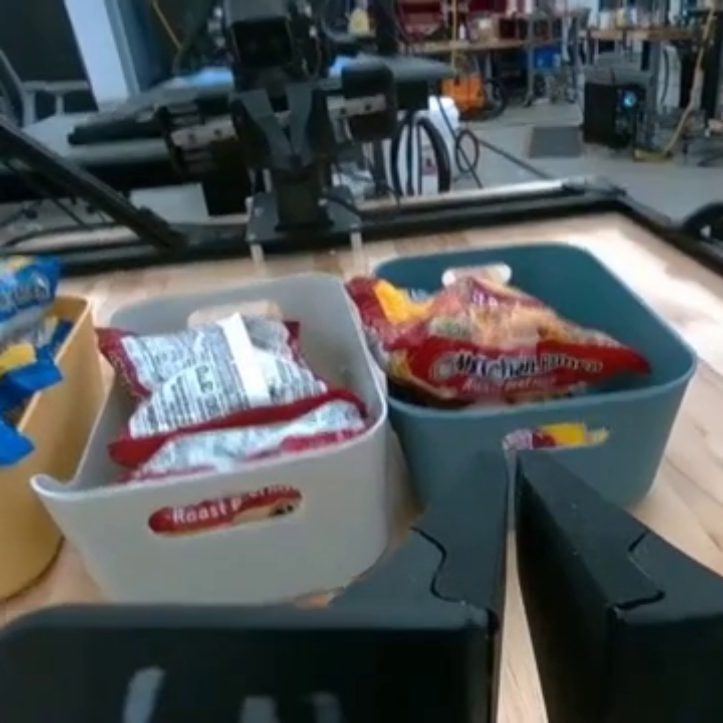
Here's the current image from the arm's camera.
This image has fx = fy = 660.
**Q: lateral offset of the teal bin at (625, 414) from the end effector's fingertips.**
0.064 m right.

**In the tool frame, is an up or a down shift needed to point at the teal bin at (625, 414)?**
Down.

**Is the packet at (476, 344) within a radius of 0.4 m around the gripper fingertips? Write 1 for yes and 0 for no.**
1

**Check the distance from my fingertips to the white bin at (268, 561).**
Roughly 0.214 m.

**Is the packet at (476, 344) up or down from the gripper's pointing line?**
Down.

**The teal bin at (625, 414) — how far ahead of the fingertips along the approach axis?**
Roughly 0.163 m.

